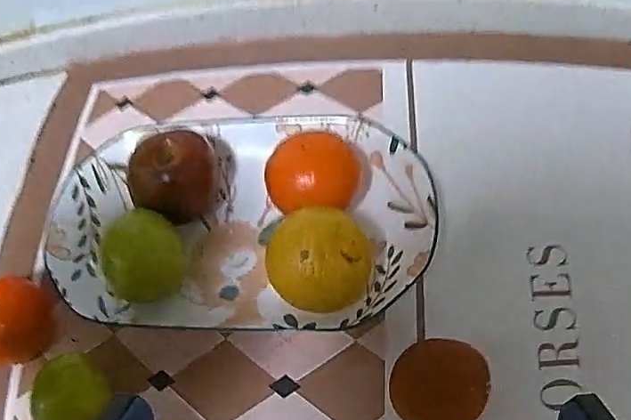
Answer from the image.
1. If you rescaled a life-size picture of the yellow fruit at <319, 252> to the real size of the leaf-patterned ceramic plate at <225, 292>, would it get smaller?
No.
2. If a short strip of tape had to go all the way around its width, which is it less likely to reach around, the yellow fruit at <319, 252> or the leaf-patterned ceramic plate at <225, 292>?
The leaf-patterned ceramic plate.
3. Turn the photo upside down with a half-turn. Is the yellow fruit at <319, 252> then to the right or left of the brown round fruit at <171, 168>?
Left.
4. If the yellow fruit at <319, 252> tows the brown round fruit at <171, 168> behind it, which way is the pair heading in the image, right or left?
Right.
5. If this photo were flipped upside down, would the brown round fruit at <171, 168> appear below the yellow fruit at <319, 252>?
Yes.
